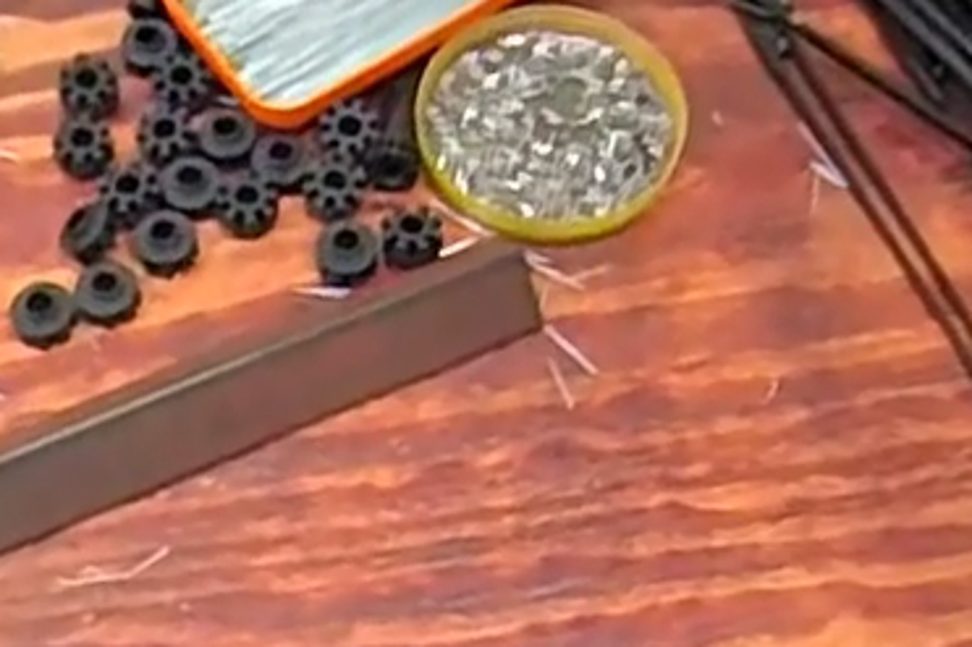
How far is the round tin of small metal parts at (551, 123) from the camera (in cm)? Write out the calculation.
Endpoints: (412, 113), (690, 113)
True size ≈ 8.8 cm
Size in pixels = 690 − 412 = 278 px
Focal length ≈ 1530 px
Depth = focal length × true size / size in pixels = 1530 × 8.8 / 278 = 48.4 cm
